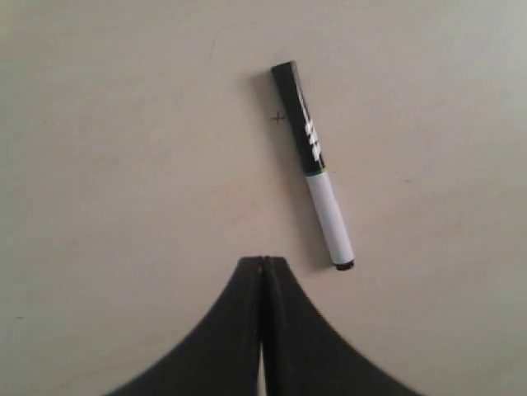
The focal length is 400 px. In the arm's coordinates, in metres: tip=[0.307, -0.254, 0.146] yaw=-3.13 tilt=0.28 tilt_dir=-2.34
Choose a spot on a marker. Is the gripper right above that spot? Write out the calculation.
Marker: pixel (313, 163)
Spot straight below the gripper: (216, 188)
Error right in the picture: about 0.066 m
Error up in the picture: about 0.017 m
Picture right, in the arm's axes = (cos(yaw), sin(yaw)) = (cos(-3.13), sin(-3.13)) = (-1.000, -0.012)
Picture up, in the arm's axes = (-sin(yaw), cos(yaw)) = (0.012, -1.000)
Move = error right * picture right + error up * picture up = 0.066 * (-1.000, -0.012) + 0.017 * (0.012, -1.000) = (-0.066, -0.018) m
Target = tip + move = (0.307, -0.254) + (-0.066, -0.018) = (0.241, -0.272) m
Length of the move = sqrt((-0.066)^2 + (-0.018)^2) = 0.068 m
Lined up (within 0.02 m)? 0.068 >= 0.02, so no
